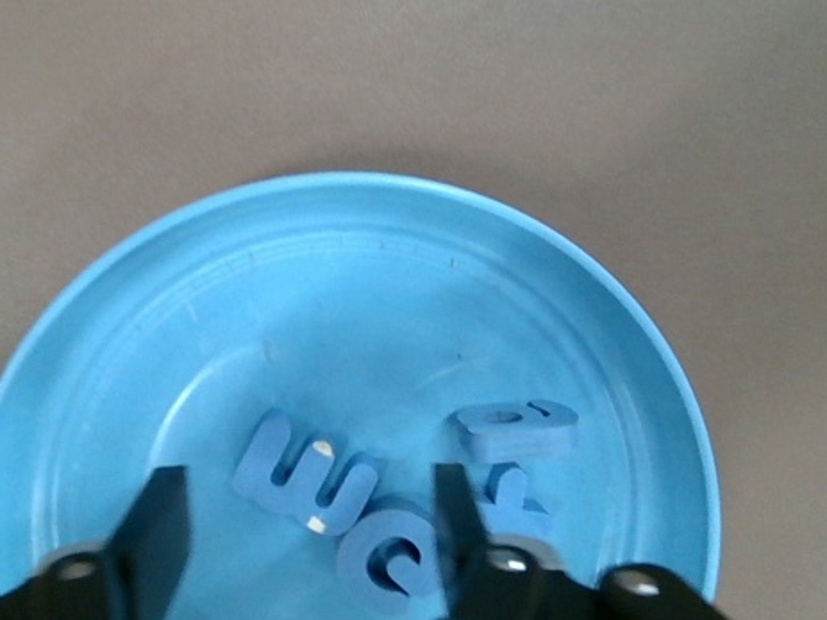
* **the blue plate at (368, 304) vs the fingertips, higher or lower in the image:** higher
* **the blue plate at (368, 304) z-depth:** 19.4 cm
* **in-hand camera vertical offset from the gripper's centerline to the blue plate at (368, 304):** up: 3.9 cm
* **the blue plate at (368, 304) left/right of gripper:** right
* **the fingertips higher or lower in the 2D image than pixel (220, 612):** higher
